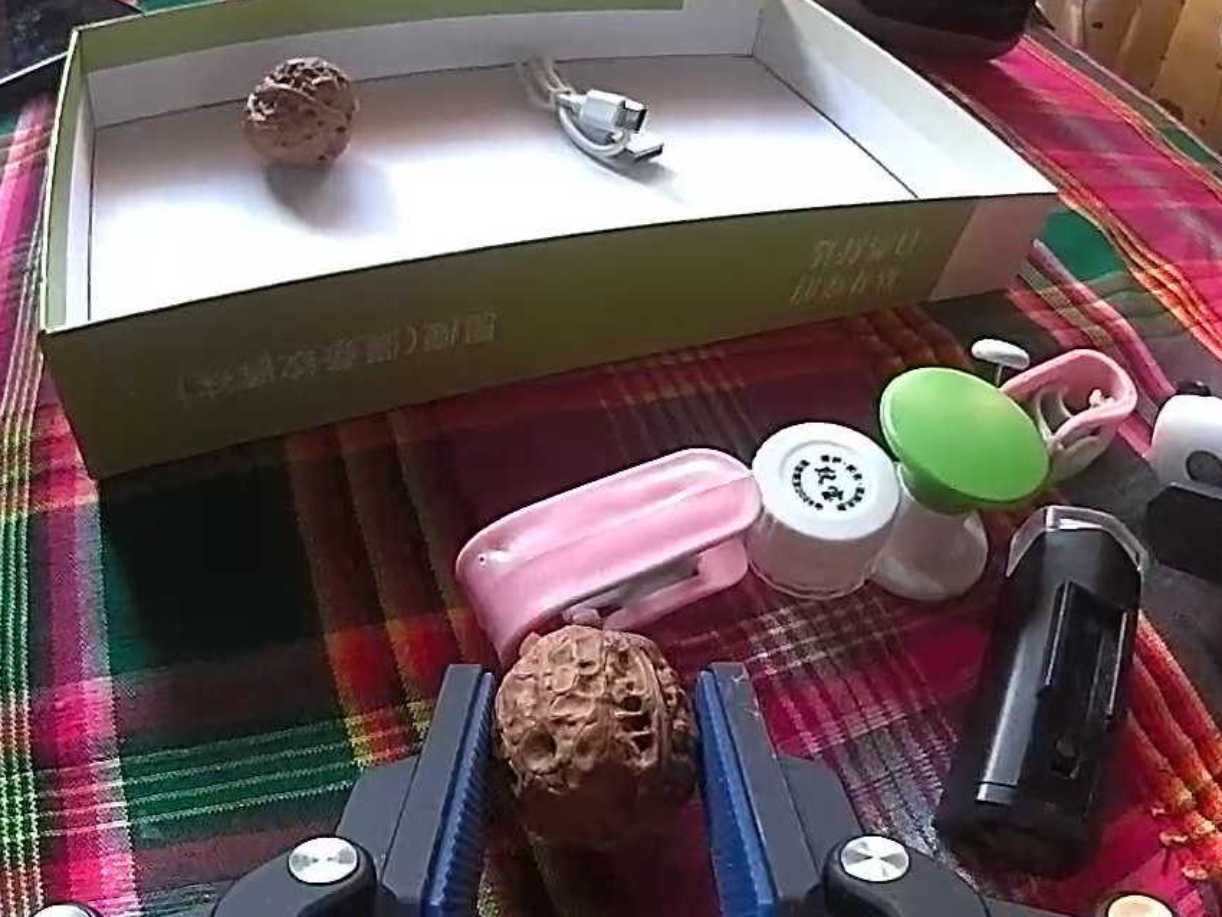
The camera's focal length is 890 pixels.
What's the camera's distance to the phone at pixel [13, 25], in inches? Its depth is about 10.2 inches.
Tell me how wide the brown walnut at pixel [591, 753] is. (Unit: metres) Looks like 0.026 metres.
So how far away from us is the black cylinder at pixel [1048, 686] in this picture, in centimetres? It's 12.6 centimetres away.
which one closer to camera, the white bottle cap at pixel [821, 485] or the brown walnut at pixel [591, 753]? The brown walnut, I think.
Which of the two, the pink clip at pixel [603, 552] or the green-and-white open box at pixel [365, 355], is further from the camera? The green-and-white open box is farther.
